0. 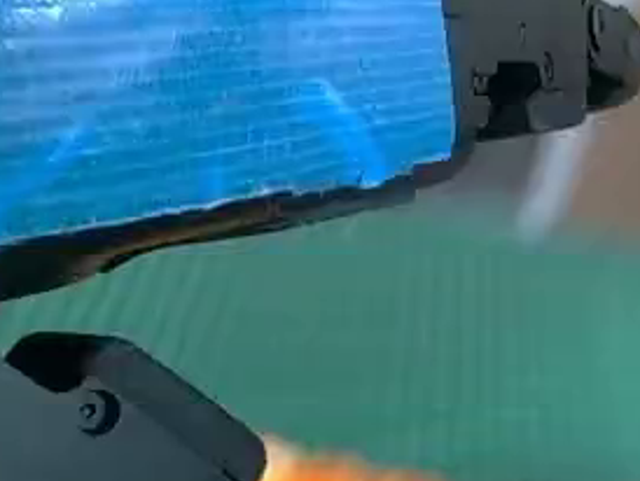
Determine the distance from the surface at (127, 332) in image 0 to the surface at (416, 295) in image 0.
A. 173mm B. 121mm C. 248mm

B

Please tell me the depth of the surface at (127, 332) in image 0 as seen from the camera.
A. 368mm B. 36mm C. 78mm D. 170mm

A

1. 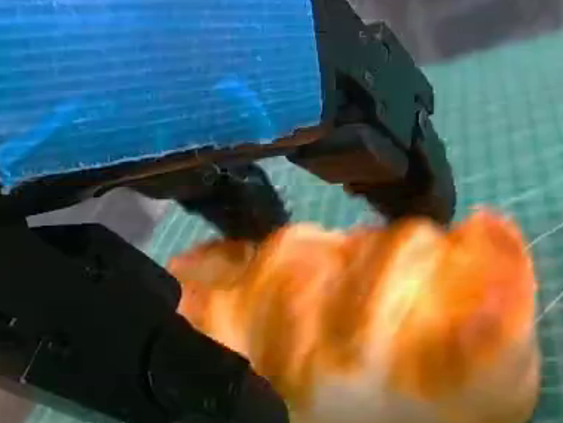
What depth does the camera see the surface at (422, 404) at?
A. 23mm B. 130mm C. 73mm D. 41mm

B

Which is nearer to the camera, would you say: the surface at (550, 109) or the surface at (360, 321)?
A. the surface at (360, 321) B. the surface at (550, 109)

A

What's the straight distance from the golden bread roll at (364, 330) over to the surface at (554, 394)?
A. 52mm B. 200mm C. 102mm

A

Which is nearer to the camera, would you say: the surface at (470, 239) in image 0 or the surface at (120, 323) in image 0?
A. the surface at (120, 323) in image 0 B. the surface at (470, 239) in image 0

A

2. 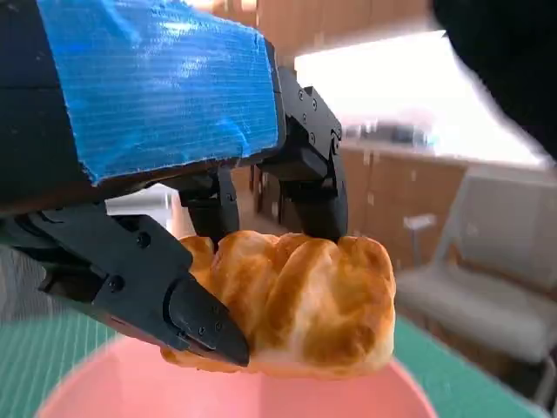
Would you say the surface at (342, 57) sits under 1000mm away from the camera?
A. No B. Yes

A

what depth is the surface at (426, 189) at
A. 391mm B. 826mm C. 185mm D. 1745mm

D

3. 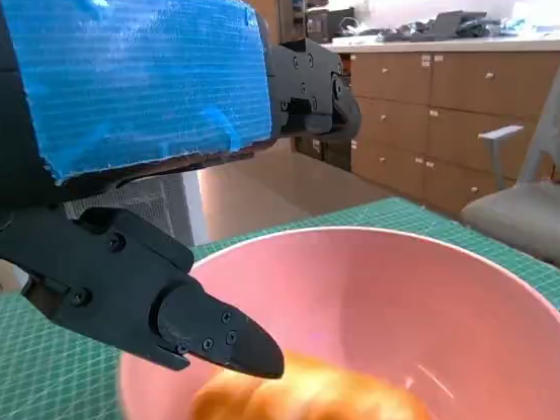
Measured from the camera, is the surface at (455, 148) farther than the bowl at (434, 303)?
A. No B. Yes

B

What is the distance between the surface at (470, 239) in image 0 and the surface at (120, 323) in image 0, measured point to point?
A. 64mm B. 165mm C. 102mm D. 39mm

B

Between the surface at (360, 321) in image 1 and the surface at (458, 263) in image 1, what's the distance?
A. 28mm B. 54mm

A

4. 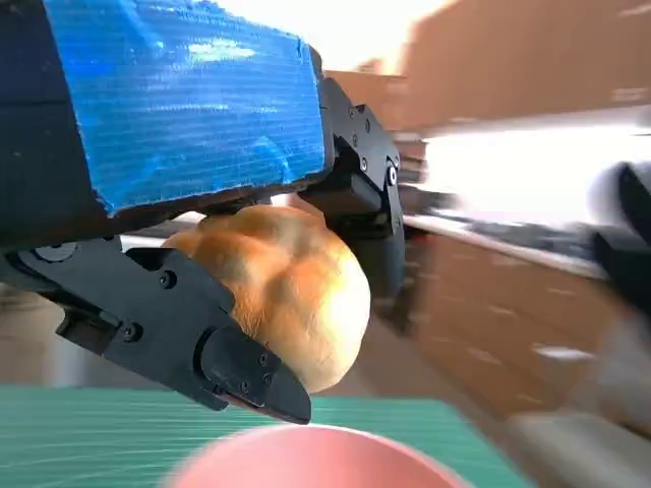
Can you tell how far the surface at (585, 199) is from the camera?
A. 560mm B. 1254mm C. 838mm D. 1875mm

D

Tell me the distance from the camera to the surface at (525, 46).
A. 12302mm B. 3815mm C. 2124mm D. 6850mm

C

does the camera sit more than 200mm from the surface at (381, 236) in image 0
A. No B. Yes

B

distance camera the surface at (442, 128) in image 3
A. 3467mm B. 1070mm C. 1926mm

C

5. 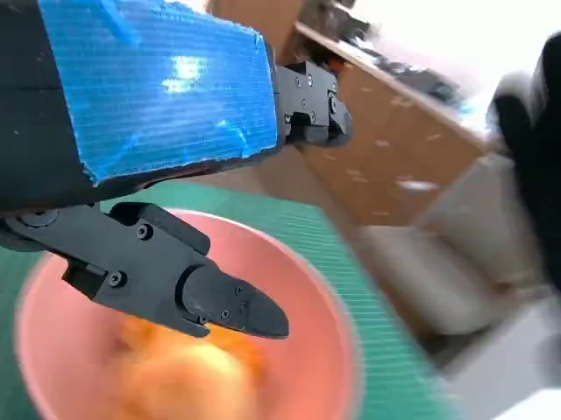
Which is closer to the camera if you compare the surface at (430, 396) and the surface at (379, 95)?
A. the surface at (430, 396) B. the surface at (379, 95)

A

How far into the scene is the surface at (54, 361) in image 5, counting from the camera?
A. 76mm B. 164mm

B

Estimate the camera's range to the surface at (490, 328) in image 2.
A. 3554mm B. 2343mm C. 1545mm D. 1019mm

D

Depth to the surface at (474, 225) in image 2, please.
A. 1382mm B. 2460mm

A

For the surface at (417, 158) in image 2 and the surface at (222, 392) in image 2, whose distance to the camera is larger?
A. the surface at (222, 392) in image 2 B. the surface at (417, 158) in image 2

B

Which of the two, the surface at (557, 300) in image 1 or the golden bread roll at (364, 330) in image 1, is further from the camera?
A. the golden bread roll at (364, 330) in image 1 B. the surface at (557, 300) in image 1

B

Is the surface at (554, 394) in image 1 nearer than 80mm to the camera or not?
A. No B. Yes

A

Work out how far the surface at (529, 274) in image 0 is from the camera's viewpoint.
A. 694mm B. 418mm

B

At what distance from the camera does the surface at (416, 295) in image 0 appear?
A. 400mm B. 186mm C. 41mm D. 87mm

A

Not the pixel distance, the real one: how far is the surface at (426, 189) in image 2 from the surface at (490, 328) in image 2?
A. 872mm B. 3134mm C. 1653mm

A

